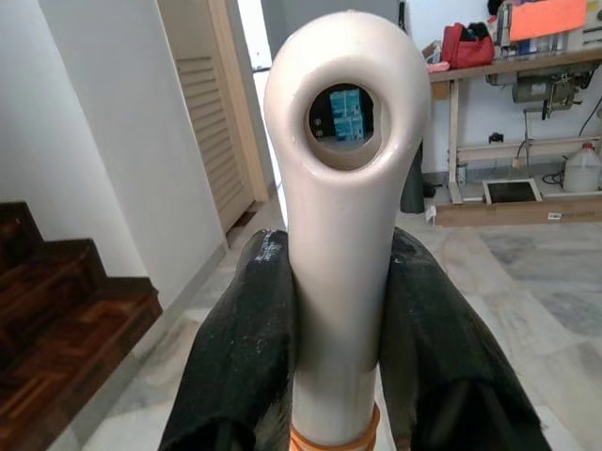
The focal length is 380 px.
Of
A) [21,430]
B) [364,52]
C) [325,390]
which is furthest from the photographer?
[21,430]

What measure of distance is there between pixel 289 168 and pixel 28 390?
45.90 inches

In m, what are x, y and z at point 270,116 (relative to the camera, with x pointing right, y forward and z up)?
(-0.006, 0.064, 0.018)

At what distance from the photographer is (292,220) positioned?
7.1 cm

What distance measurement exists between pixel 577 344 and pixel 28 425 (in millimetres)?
1356

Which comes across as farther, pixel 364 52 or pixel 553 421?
pixel 553 421

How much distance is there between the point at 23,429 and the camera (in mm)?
833

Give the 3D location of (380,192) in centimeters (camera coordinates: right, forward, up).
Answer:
(1.3, 6.4, 0.6)

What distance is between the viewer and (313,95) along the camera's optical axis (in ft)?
0.204

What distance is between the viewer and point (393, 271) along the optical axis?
78mm

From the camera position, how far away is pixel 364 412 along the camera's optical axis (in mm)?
95

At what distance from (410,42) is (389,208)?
0.028 metres

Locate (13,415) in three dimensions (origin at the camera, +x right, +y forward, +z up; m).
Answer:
(-0.661, 0.866, -0.433)

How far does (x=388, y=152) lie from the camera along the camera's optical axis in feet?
0.209

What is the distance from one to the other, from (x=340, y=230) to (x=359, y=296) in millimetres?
15

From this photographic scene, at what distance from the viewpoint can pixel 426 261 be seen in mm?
78

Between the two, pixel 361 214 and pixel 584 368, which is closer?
pixel 361 214

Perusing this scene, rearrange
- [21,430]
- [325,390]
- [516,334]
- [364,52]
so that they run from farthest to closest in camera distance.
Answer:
[516,334] → [21,430] → [325,390] → [364,52]

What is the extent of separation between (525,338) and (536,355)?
5.7cm

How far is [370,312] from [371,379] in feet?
0.077

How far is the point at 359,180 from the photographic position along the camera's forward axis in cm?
6.2

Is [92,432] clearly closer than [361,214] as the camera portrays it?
No

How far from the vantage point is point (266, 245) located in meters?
0.078
